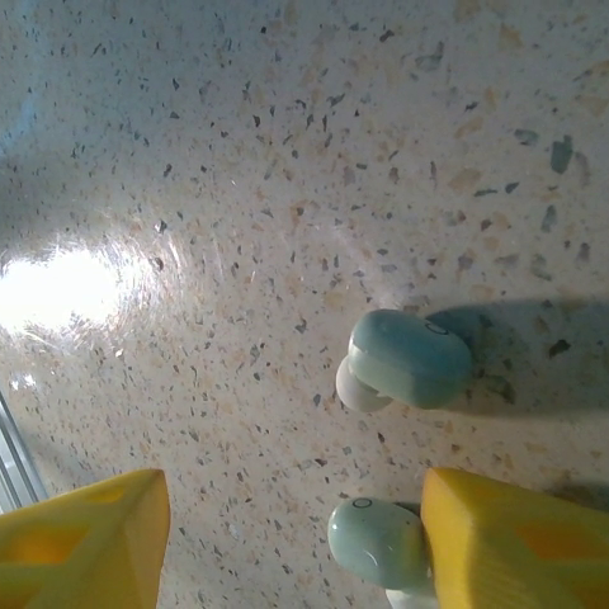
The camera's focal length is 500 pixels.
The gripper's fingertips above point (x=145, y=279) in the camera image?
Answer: no
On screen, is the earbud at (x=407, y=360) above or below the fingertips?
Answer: above
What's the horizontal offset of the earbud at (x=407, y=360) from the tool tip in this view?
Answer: 0.018 m right
